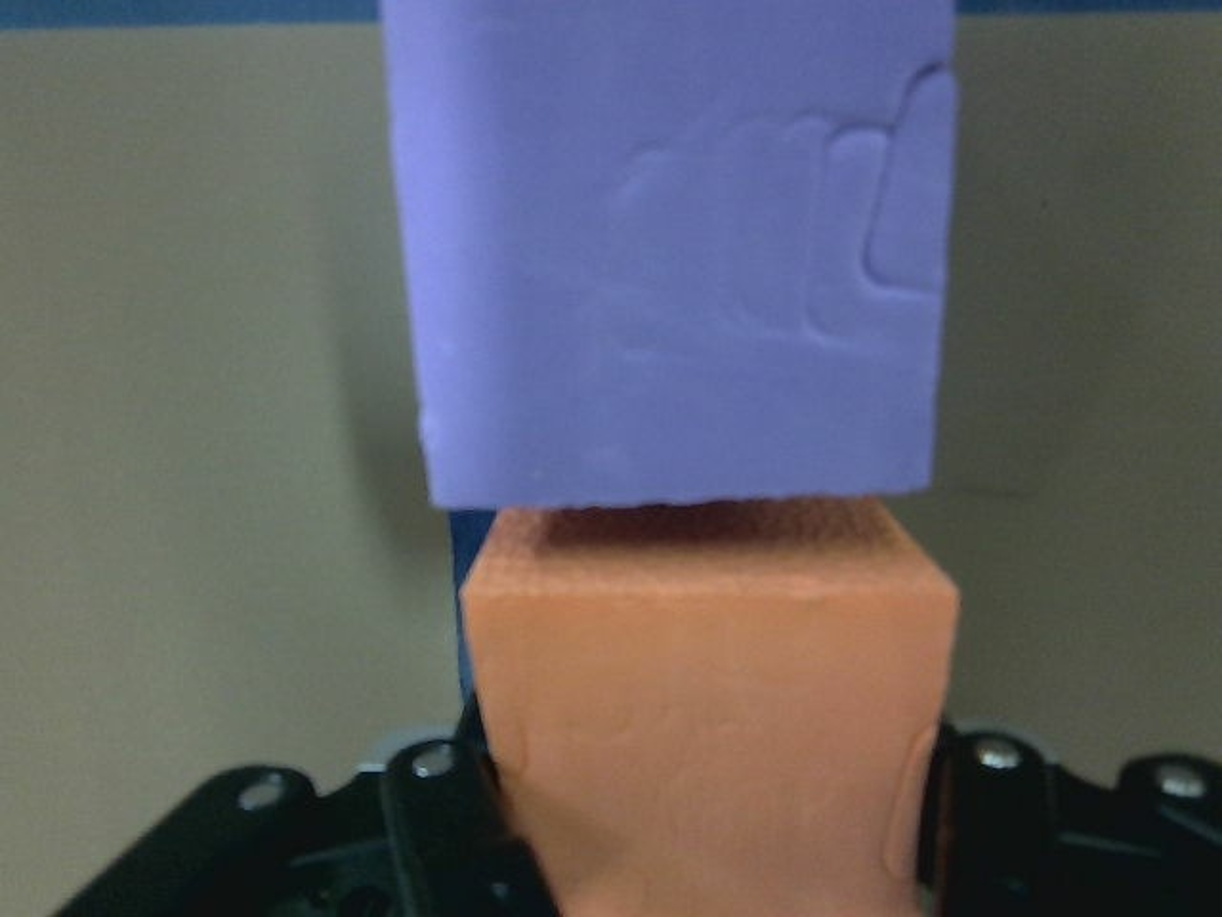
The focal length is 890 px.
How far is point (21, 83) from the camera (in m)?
0.154
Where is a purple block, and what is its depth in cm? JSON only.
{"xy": [678, 268], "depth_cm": 9.6}
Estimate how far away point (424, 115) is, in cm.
9.3
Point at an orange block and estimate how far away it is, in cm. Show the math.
Location: (707, 707)
Edge pixels: (482, 708), (942, 708)
Size in pixels = 942 - 482 = 460 px
Real size ≈ 5.5 cm
Distance from the camera = focal length × real size / size in pixels = 890 × 5.5 / 460 = 10.6 cm
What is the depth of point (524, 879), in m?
0.080
